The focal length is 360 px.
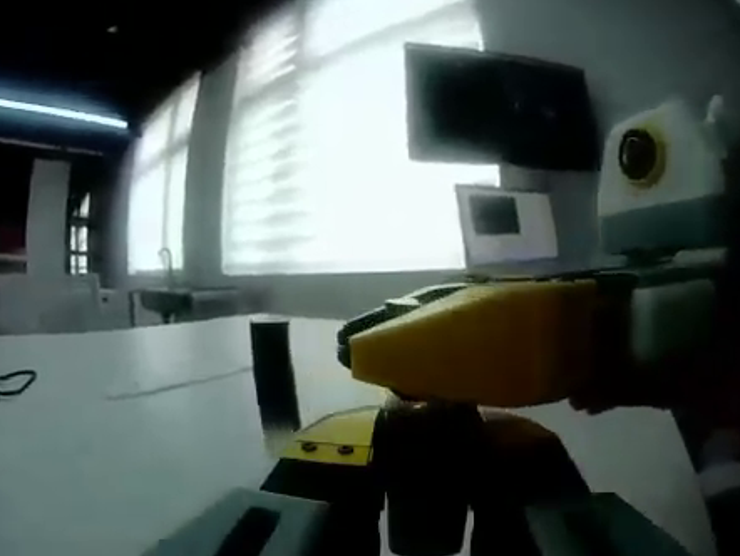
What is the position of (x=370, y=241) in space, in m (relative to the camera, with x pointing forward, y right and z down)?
(1.515, 0.003, -0.154)

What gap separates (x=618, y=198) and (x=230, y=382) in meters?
0.507

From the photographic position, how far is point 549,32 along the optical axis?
0.970 meters

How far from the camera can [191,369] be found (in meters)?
0.533

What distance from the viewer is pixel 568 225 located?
99.9 cm

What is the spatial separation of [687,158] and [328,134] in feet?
5.706

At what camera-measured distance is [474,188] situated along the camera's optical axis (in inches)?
37.10

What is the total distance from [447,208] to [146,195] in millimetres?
3202

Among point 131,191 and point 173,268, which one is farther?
point 131,191

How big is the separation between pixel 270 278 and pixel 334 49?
4.320 ft

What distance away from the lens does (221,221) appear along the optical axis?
219.1 cm

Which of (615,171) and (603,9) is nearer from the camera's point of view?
(615,171)

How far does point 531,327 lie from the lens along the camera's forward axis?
2.61 inches

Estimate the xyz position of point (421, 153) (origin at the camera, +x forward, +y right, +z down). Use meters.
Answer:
(0.865, 0.127, -0.320)

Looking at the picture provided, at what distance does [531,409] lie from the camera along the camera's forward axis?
324 mm

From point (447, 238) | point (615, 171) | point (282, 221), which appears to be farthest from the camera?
point (282, 221)

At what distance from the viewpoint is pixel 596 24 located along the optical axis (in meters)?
0.846
